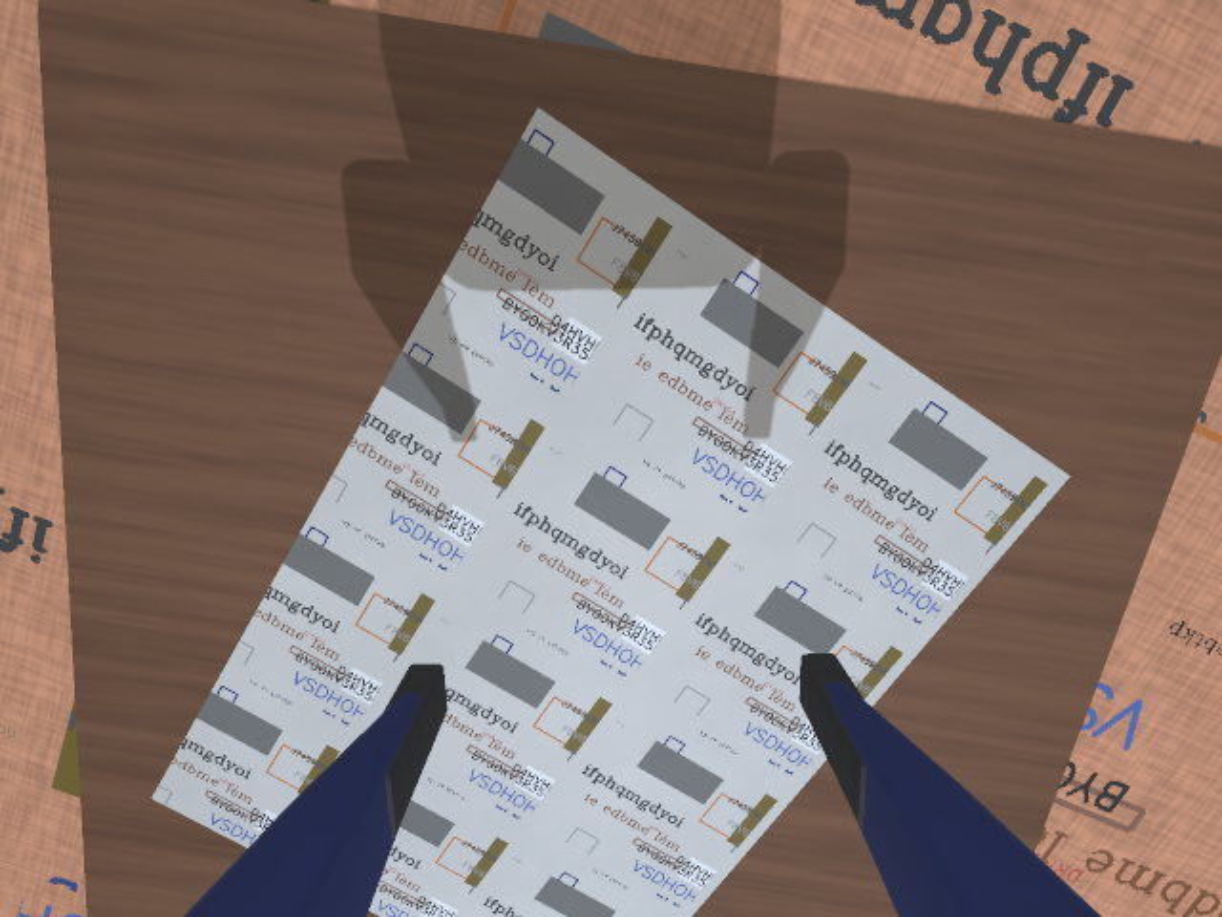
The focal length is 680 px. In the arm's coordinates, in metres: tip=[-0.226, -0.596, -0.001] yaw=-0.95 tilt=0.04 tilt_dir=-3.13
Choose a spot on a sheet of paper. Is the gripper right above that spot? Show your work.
Sheet of paper: at (606, 556)
Where the gripper would land: (624, 537)
Error right in the image ~ -0.007 m
Error up in the image ~ -0.008 m
Image right, in the arm's axes = (cos(yaw), sin(yaw)) = (cos(-0.95), sin(-0.95)) = (0.582, -0.813)
Image up, in the arm's axes = (-sin(yaw), cos(yaw)) = (0.813, 0.582)
Move = error right * image right + error up * image up = -0.007 * (0.582, -0.813) + (-0.008) * (0.813, 0.582) = (-0.011, 0.001) m
Goal = tip + move = (-0.226, -0.596) + (-0.011, 0.001) = (-0.237, -0.595) m
Length of the move = sqrt((-0.011)**2 + 0.001**2) = 0.011 m
Lined up (within 0.02 m)? 0.011 < 0.02, so yes
